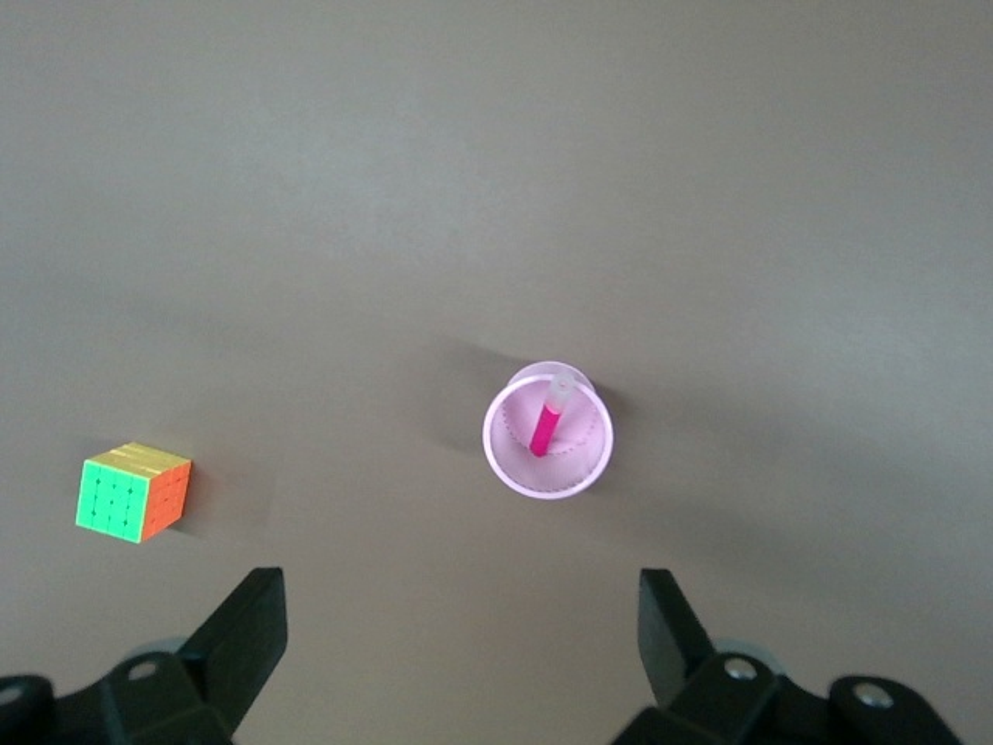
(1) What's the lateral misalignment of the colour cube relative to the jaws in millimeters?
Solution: 293 to the left
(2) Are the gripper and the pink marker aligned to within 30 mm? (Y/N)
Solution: N
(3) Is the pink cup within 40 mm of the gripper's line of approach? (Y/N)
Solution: Y
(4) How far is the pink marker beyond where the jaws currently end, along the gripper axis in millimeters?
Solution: 289
